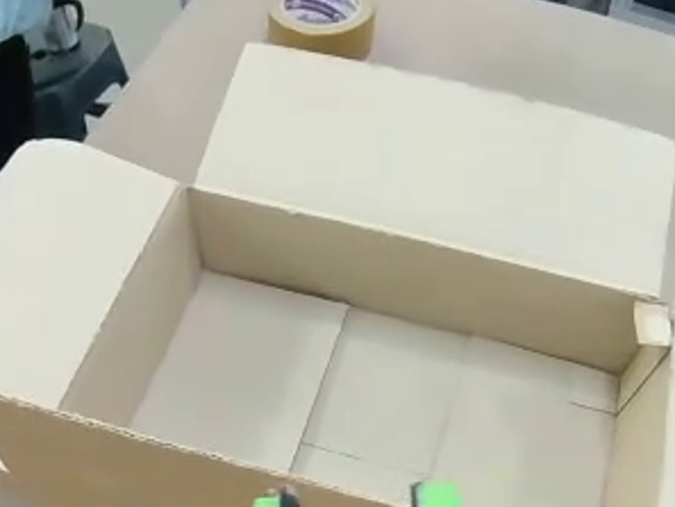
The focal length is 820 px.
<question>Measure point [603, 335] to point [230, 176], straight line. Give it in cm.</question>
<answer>29.2 cm</answer>
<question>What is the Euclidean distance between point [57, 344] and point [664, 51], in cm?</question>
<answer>73.4 cm</answer>
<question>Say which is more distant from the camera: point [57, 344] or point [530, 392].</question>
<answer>point [530, 392]</answer>
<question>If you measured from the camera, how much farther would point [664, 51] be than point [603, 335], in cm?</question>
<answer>29.4 cm</answer>
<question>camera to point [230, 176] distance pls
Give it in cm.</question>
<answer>57.0 cm</answer>
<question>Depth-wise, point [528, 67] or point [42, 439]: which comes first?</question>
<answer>point [42, 439]</answer>
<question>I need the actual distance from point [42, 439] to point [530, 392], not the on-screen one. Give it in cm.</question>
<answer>37.3 cm</answer>
